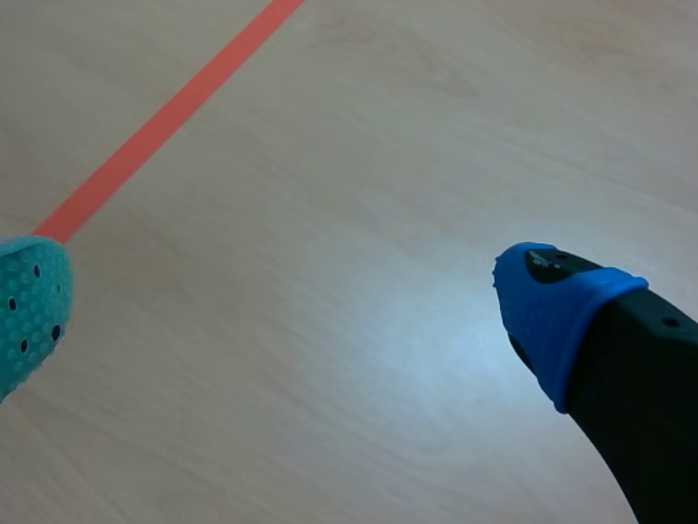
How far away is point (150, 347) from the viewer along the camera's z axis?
0.281m

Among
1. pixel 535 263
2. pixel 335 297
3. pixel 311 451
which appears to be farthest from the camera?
pixel 335 297

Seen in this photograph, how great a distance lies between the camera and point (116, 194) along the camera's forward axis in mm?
317

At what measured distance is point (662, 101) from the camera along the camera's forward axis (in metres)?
0.409

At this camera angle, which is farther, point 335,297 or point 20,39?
point 20,39

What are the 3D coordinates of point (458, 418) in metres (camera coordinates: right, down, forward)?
(0.059, 0.085, 0.286)

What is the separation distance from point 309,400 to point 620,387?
21.8 centimetres

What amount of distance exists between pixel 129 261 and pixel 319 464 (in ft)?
0.517

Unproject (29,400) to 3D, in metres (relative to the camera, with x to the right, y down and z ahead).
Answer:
(-0.165, 0.072, 0.262)

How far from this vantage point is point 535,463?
0.281 metres

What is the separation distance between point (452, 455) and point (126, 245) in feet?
0.720

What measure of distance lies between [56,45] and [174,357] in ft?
0.821

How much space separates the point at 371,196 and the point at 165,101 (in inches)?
6.18

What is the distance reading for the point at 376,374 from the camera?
0.955 feet

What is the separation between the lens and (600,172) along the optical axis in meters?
0.372

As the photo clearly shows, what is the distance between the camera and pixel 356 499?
0.863 feet

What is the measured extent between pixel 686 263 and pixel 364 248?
0.706 feet

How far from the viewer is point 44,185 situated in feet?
1.029

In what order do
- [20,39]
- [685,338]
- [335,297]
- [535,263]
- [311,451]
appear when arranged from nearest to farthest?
1. [685,338]
2. [535,263]
3. [311,451]
4. [335,297]
5. [20,39]

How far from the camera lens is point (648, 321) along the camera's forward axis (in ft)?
0.247

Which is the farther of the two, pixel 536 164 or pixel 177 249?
pixel 536 164

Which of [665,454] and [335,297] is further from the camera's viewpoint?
[335,297]

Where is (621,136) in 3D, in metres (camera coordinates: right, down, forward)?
(0.203, -0.094, 0.389)
